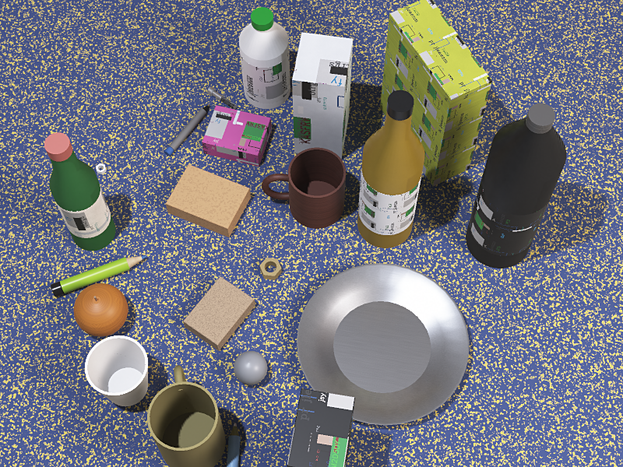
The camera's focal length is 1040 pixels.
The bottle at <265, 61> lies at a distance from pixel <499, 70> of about 1.2 feet.
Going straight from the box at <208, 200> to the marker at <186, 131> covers 0.4 feet.
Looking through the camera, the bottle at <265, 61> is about 4.7 feet away.
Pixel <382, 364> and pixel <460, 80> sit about 1.2 feet from each other.
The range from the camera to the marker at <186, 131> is 4.9 feet.
